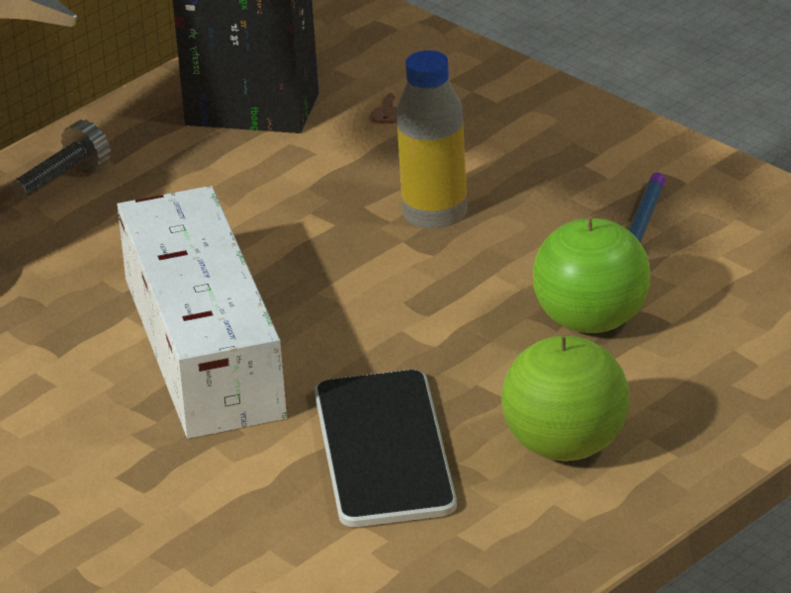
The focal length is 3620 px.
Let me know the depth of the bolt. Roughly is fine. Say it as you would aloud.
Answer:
nine feet
